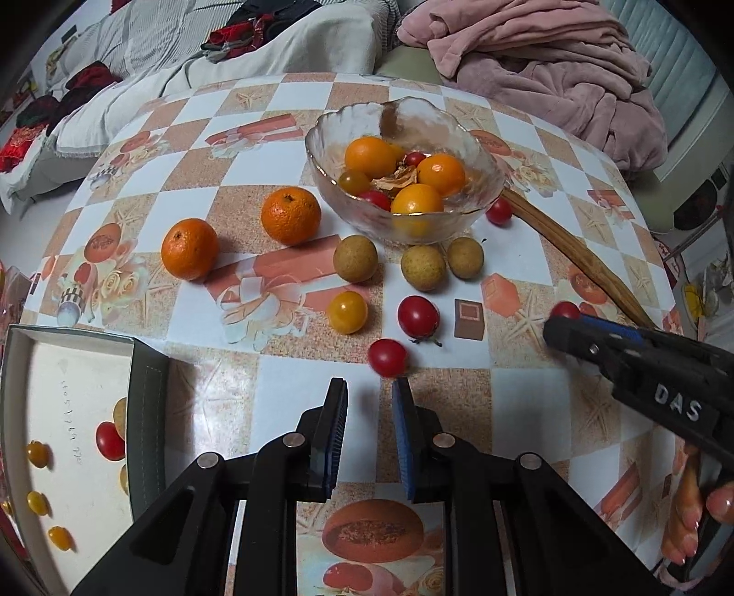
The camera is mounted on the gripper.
(1) What's the distance from my viewpoint to the spot at pixel column 222, row 347? Reply in plain English.
Solution: The spot at pixel column 222, row 347 sits about 14.5 cm away.
(2) Which object has the greater depth, the spot at pixel column 308, row 122 or the spot at pixel column 400, row 515? Reply in plain English.
Solution: The spot at pixel column 308, row 122 is further.
(3) Is the spot at pixel column 362, row 189 less than 10 cm from the camera? Yes or no?
Solution: No
(4) Find the depth of the spot at pixel column 209, row 407. Reply in plain English.
Solution: 13.1 cm, roughly.
(5) The spot at pixel column 404, row 89 vs the spot at pixel column 557, row 399: is the first one nearer the camera? Yes or no?
Solution: No
(6) How distant is the spot at pixel column 362, row 189 from the spot at pixel column 557, row 399? Reply in plain English.
Solution: Just about 19.0 cm.
(7) What is the direct line distance between the spot at pixel column 404, row 89 and the spot at pixel column 400, row 515? Reply in plain English.
Solution: I get 39.8 cm.
